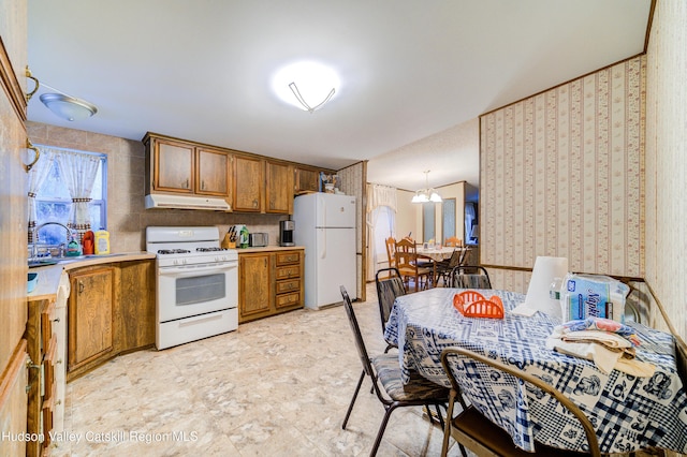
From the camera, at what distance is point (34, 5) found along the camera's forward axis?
4.21ft

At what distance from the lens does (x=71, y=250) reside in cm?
257

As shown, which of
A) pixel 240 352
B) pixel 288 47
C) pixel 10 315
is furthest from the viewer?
pixel 240 352

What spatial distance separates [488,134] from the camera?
262cm

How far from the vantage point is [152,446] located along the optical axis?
147cm

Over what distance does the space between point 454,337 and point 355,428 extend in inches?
40.4

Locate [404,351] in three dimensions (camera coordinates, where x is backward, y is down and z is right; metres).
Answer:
(-1.19, 0.56, 0.28)

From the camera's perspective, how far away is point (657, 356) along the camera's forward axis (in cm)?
83

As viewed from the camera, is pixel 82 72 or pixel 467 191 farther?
pixel 467 191

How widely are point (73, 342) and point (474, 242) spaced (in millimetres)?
8196

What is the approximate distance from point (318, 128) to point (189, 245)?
222cm

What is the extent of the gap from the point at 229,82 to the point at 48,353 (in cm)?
193

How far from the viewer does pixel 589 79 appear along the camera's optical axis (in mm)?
1977

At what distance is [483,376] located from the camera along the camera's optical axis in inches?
35.4

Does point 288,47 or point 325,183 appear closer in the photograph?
point 288,47

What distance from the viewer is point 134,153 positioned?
10.3 ft

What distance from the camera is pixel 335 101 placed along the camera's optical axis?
2.29m

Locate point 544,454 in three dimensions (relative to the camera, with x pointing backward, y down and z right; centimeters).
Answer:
(-86, 74, 66)

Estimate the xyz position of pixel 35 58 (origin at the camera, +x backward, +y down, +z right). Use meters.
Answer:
(-1.67, -1.08, -1.95)

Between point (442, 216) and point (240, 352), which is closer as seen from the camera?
point (240, 352)

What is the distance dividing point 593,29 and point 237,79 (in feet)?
7.46

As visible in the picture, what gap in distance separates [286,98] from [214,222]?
223 centimetres

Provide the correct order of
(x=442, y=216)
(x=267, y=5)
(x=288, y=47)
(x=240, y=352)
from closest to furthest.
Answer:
(x=267, y=5), (x=288, y=47), (x=240, y=352), (x=442, y=216)
